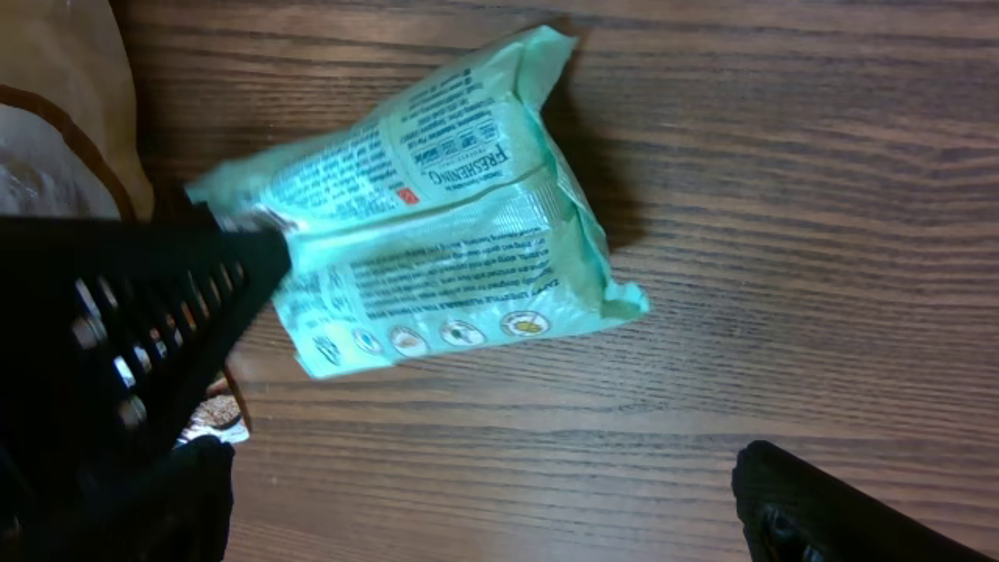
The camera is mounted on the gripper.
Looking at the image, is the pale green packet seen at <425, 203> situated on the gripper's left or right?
Left.
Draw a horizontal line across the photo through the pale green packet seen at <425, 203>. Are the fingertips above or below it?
Below.
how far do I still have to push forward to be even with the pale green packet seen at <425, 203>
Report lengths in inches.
2.0 in.
